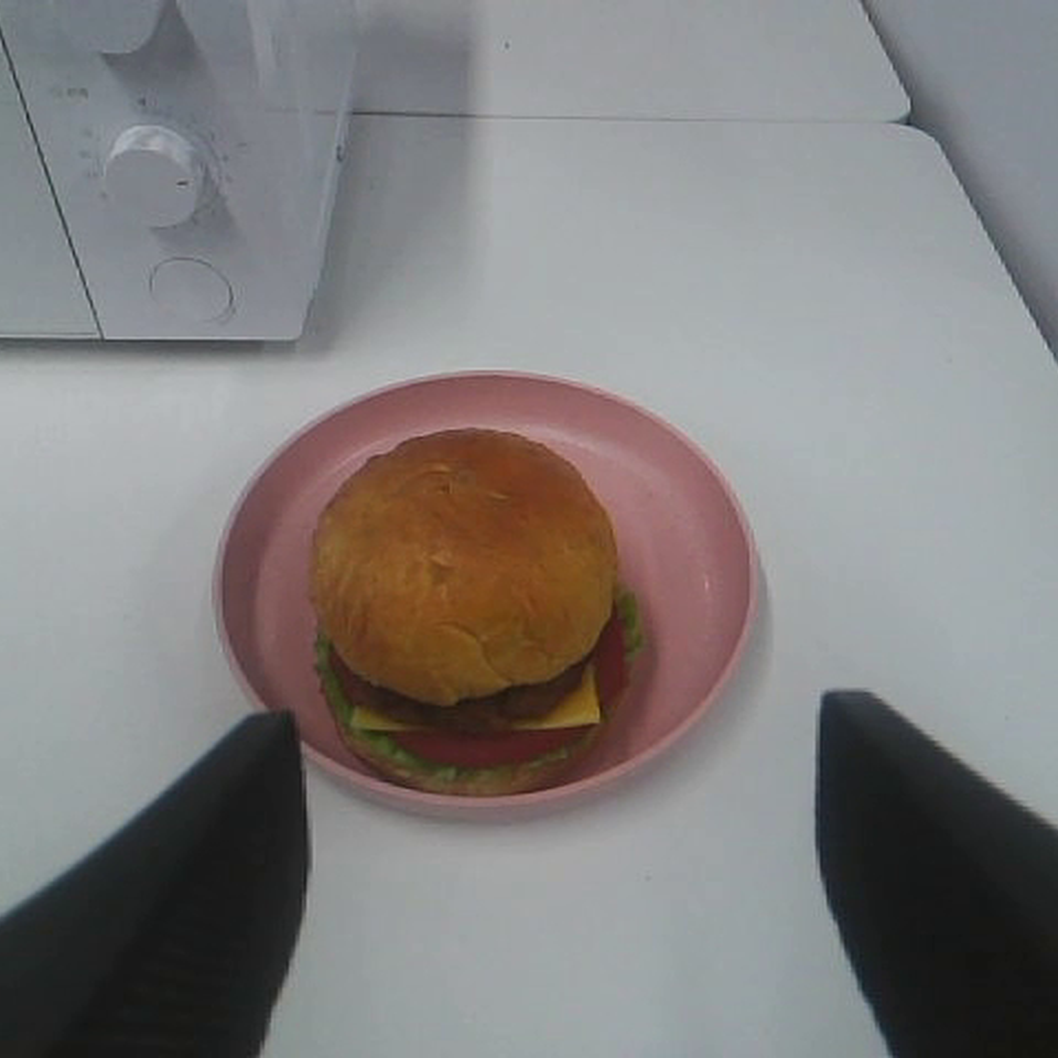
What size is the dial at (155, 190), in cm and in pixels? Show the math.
True size ~ 4.0 cm
Opposite edges: (155, 126), (155, 228)
Apparent size = 228 - 126 = 102 px
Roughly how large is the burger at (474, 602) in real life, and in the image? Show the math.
True size ~ 12.1 cm
Opposite edges: (458, 429), (492, 794)
Apparent size = sqrt((492 - 458)**2 + (794 - 429)**2) = 367 px
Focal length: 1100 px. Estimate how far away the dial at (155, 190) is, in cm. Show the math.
Distance from the camera = focal length * true size / apparent size = 1100 * 4.0 / 102 = 43.1 cm
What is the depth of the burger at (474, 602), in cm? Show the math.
Distance from the camera = focal length * true size / apparent size = 1100 * 12.1 / 367 = 36.3 cm
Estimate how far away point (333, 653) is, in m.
0.38
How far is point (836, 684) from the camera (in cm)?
42.1
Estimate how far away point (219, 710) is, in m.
0.40
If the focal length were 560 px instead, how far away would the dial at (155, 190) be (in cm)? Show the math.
Distance from the camera = focal length * true size / apparent size = 560 * 4.0 / 102 = 22.0 cm
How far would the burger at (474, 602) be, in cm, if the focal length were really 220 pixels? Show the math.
Distance from the camera = focal length * true size / apparent size = 220 * 12.1 / 367 = 7.3 cm
